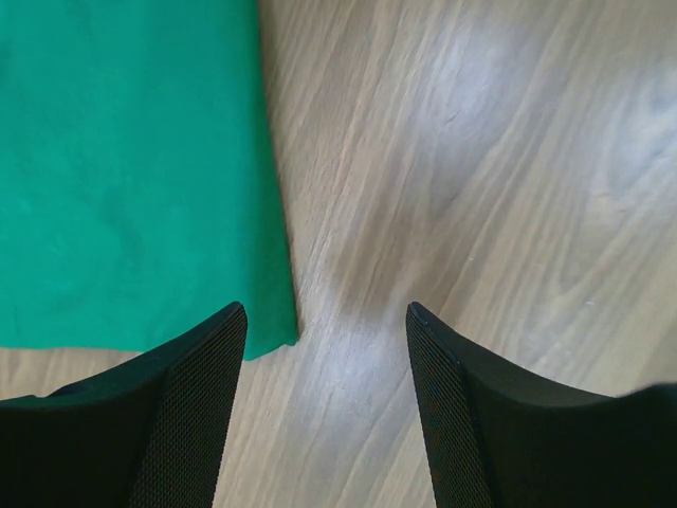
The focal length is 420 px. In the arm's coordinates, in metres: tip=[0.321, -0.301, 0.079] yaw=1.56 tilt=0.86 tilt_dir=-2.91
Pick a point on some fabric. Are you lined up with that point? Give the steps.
Fabric: pixel (142, 222)
Going straight down, the gripper lands at: (364, 283)
Error right in the picture ≈ -0.123 m
Error up in the picture ≈ 0.034 m
Picture right, in the arm's axes = (cos(yaw), sin(yaw)) = (cos(1.56), sin(1.56)) = (0.011, 1.000)
Picture up, in the arm's axes = (-sin(yaw), cos(yaw)) = (-1.000, 0.011)
Move = error right × picture right + error up × picture up = -0.123 × (0.011, 1.000) + 0.034 × (-1.000, 0.011) = (-0.035, -0.123) m
New position = tip + move = (0.321, -0.301) + (-0.035, -0.123) = (0.286, -0.424) m
Distance to move = √((-0.035)² + (-0.123)²) = 0.128 m
Lined up (within 0.02 m)? 0.128 ≥ 0.02, so no
